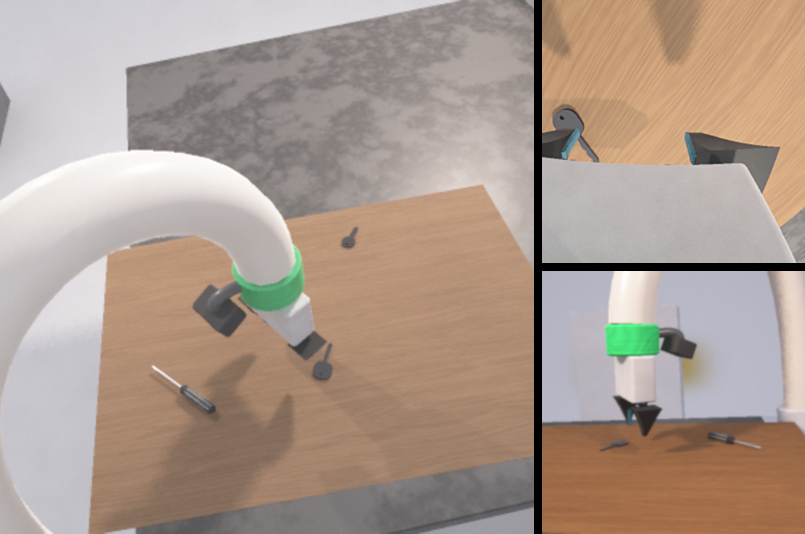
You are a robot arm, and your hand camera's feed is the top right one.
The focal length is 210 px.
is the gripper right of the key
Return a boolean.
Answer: true
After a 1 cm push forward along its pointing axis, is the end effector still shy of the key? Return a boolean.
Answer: true
